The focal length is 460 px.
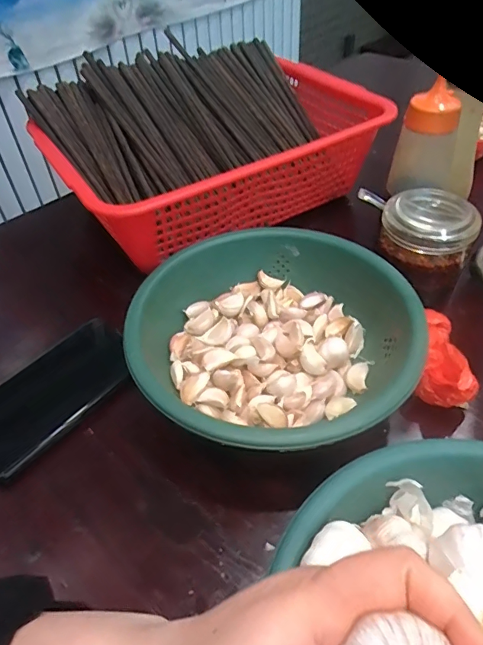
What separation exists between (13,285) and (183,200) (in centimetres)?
56.4

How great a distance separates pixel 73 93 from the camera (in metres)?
0.55

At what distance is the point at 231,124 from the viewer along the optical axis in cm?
58.4

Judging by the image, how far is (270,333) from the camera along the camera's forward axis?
15.90 inches

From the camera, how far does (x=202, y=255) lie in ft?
1.42

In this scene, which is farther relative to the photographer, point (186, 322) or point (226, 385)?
point (186, 322)

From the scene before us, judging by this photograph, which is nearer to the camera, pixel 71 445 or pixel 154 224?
pixel 71 445

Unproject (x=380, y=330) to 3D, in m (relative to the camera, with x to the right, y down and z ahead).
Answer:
(0.119, 0.007, 0.394)

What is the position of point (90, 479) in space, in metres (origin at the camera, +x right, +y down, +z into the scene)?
(-0.118, 0.123, 0.361)

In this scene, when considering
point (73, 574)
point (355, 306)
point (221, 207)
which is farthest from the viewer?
point (221, 207)

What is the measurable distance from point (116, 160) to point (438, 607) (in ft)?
1.68

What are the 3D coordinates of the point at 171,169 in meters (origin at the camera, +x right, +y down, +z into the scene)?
(-0.082, -0.180, 0.544)

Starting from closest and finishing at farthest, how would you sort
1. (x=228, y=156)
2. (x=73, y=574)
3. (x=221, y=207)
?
(x=73, y=574)
(x=221, y=207)
(x=228, y=156)

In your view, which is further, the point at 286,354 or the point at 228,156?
the point at 228,156

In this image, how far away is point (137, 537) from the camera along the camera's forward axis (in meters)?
0.33

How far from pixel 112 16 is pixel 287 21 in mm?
706

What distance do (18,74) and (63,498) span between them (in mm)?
1125

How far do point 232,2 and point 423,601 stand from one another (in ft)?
5.31

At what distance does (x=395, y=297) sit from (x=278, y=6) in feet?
4.97

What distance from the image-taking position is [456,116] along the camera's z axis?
0.42m

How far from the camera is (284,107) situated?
614mm

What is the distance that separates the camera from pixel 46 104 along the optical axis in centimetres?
53.2

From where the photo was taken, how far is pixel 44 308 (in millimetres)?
957
